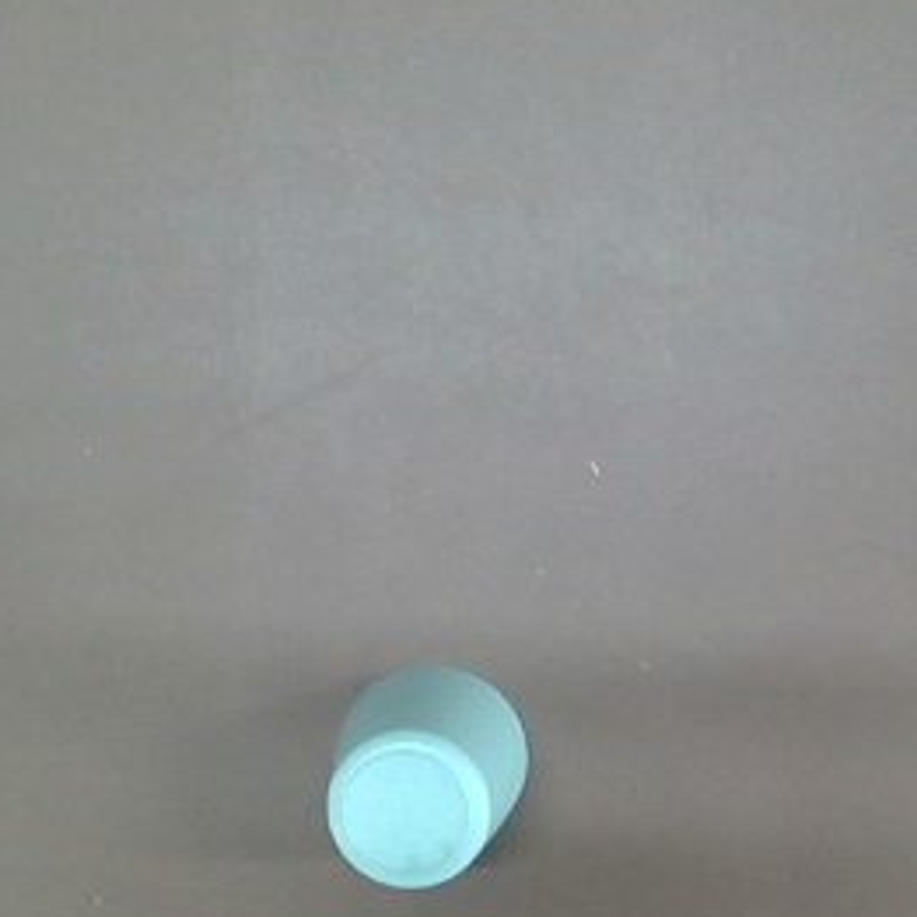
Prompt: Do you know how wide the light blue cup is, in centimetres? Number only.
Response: 6.4

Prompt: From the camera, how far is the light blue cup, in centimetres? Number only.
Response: 46.1

